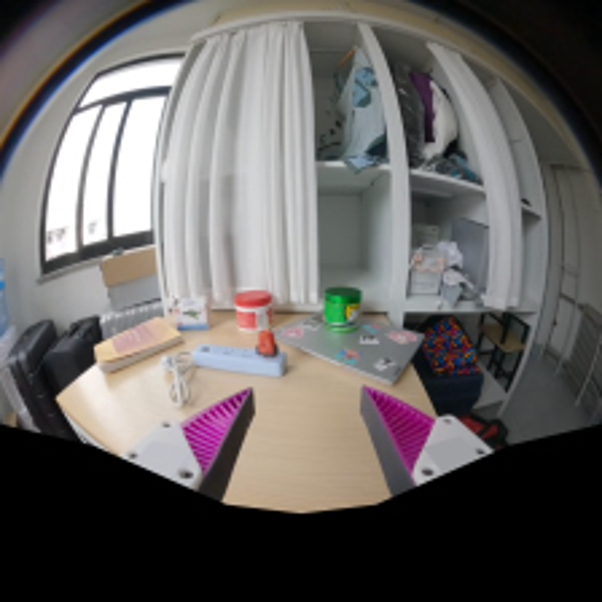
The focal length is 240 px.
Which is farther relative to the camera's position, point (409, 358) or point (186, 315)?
point (186, 315)

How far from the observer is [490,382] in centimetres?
80.8

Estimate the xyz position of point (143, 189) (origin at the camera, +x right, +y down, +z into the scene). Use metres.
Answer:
(-1.011, -0.711, 1.120)

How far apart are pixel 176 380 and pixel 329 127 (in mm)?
1038

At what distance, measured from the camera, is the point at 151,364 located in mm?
423

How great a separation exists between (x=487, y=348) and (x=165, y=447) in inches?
74.64

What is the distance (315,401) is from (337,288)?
0.304 meters

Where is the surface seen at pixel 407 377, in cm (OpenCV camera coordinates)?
(18.9, 13.8, 37.5)

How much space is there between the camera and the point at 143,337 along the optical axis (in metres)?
0.494

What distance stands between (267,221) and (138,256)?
2.199 ft

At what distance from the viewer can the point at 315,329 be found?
558 millimetres

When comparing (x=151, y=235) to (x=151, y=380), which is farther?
(x=151, y=235)

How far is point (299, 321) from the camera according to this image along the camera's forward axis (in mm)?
604

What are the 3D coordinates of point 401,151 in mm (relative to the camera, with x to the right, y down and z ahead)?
(294, -435, 539)

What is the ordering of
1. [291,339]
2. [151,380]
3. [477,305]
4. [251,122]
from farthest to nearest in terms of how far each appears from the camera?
[477,305] > [251,122] > [291,339] > [151,380]

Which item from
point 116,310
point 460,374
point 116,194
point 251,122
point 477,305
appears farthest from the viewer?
point 116,194

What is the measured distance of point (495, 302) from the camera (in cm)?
52.9

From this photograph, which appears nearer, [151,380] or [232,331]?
[151,380]

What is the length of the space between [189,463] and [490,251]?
782mm

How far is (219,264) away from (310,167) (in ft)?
1.197

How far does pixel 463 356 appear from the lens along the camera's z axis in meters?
0.684

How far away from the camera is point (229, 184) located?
24.01 inches

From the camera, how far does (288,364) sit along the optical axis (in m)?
0.444
